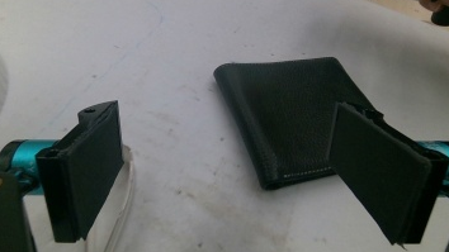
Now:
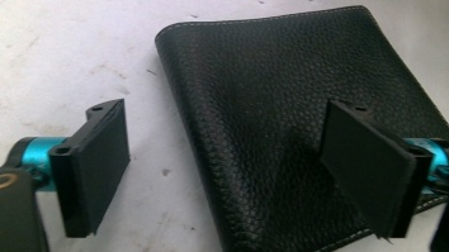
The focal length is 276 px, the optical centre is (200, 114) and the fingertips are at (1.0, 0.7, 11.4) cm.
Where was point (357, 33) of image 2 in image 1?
[330, 72]
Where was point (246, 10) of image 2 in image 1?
[263, 59]
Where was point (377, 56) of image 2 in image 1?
[342, 84]
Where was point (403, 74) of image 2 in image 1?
[358, 93]
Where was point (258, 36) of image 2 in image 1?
[271, 71]
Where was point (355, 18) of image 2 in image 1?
[329, 64]
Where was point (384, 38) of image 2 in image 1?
[347, 75]
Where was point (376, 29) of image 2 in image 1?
[341, 70]
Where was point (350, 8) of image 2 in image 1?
[326, 58]
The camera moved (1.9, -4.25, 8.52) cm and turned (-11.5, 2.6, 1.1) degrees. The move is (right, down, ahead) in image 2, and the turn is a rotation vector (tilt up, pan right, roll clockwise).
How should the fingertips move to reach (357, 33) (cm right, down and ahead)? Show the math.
Same point in image 1: (330, 72)
Lens distortion: small
Corrected for the turn = (330, 72) rotated by (11.5, -2.6, -1.1) degrees = (320, 12)
Shift in x = 320 - 357 = -37 px
Pixels from centre = 320 - 200 = 120 px
Depth = (focal length * move right - pixels from centre * move ahead) / shift = (276 * 1.9 - 120 * 8.52) / (-37) = (524.4 - 1022.4) / (-37) = -498 / (-37) = 13.5 cm
Right of the camera = (x - centre x) * depth / focal length = (357 - 200) * 13.5 / 276 = 7.7 cm
Down from the camera = (y - centre y) * depth / focal length = (33 - 114) * 13.5 / 276 = -4.0 cm
From the fingertips = (right, down, depth) - fingertips = (7.7, -4.0, 13.5) - (1.0, 0.7, 11.4) = (6.7, -4.7, 2.1) cm
Between the fingers? no
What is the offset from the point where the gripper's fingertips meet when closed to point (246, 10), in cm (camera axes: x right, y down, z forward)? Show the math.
Same point in image 1: (263, 59)
Lens distortion: small
Corrected for the turn = (263, 59) rotated by (11.5, -2.6, -1.1) degrees = (252, -2)
Shift in y = -2 - 10 = -12 px
Pixels from centre = -2 - 114 = -116 px
Depth = (focal length * move down - pixels from centre * move ahead) / shift = (276 * (-4.25) - (-116) * 8.52) / (-12) = (-1173 - (-988.32)) / (-12) = -184.68 / (-12) = 15.4 cm
Right of the camera = (x - centre x) * depth / focal length = (246 - 200) * 15.4 / 276 = 2.6 cm
Down from the camera = (y - centre y) * depth / focal length = (10 - 114) * 15.4 / 276 = -5.8 cm
From the fingertips = (right, down, depth) - fingertips = (2.6, -5.8, 15.4) - (1.0, 0.7, 11.4) = (1.6, -6.5, 4.0) cm
Between the fingers? no
